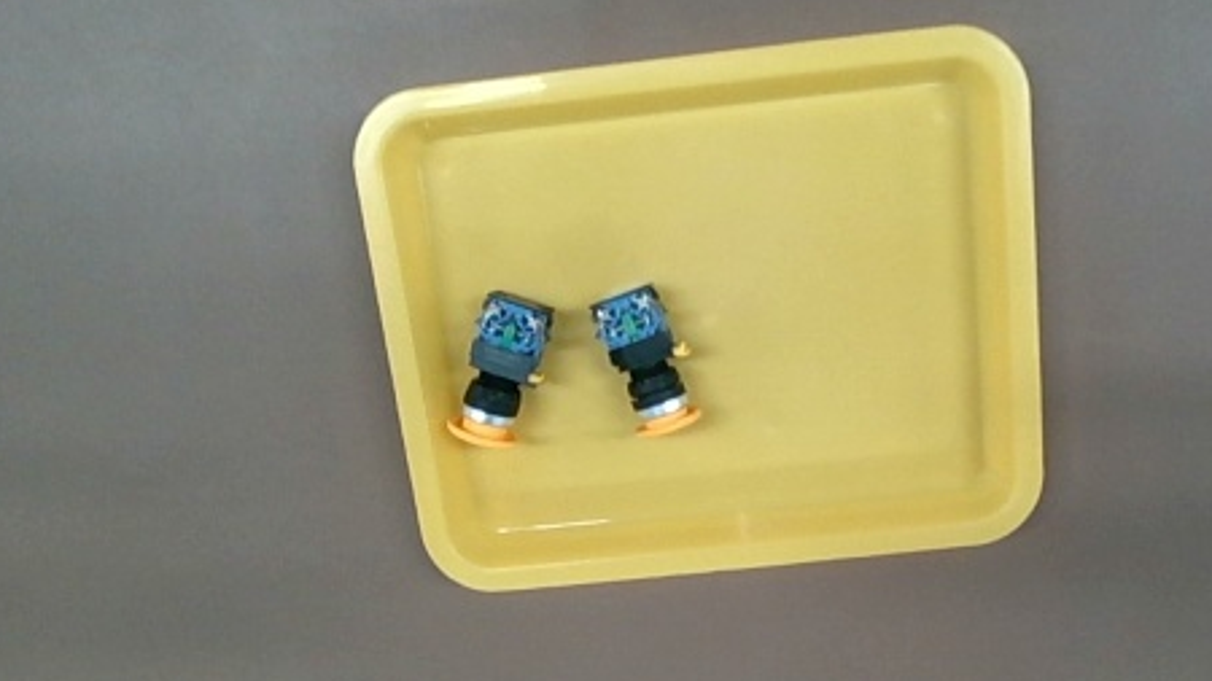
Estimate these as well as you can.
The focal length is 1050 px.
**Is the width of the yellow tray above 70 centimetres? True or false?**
false

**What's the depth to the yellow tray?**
around 55.8 centimetres

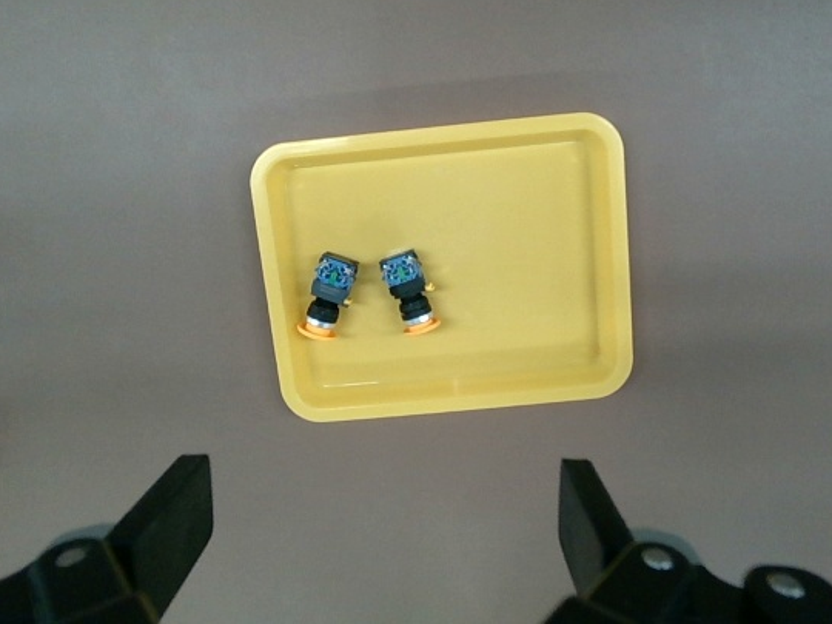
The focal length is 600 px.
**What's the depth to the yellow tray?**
around 56.3 centimetres

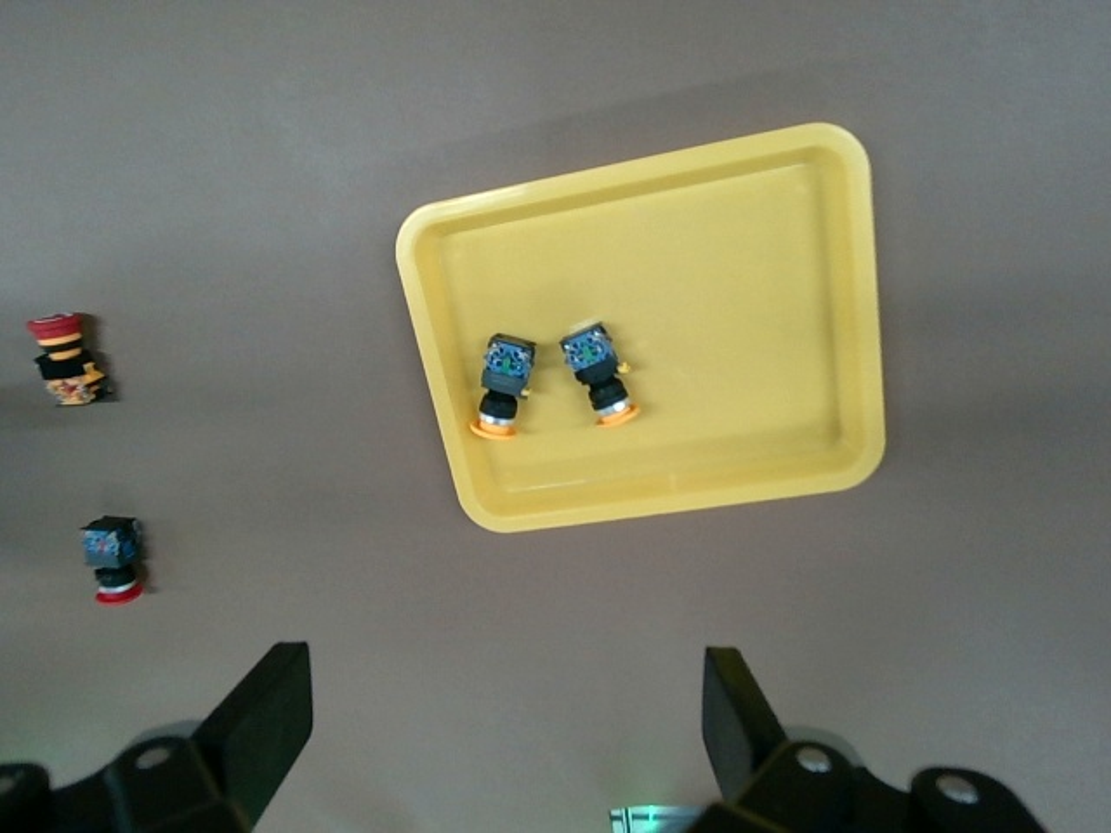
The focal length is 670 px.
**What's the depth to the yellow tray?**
around 49.4 centimetres

